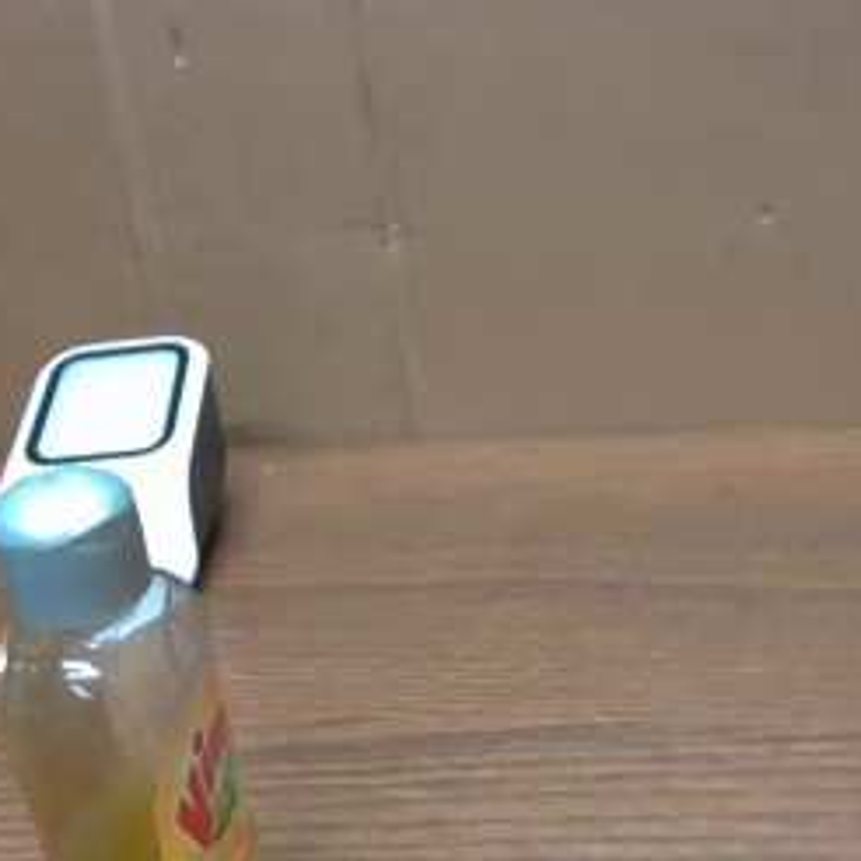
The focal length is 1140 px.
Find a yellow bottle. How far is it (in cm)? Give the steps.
Location: (113, 694)
Opposite edges: (35, 817), (235, 765)
Span in pixels = sqrt((235 - 35)^2 + (817 - 765)^2) = 207 px
Actual span ≈ 4.4 cm
Depth = focal length * actual span / span in pixels = 1140 * 4.4 / 207 = 24.2 cm
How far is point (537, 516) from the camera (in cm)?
55.5
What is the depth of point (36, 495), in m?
0.237
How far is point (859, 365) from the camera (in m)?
0.586
